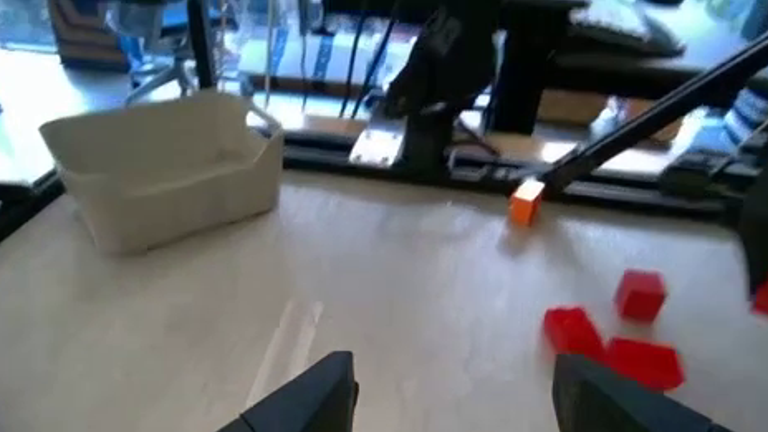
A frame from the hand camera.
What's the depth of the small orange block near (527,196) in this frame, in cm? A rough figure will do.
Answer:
54 centimeters
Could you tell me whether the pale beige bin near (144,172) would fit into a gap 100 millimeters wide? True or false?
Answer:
false
